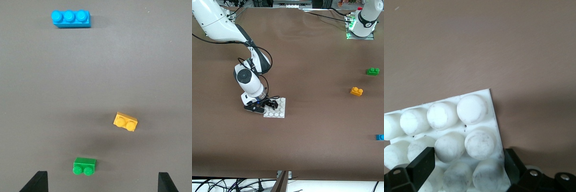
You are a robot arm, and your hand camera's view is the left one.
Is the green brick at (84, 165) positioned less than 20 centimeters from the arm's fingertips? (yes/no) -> No
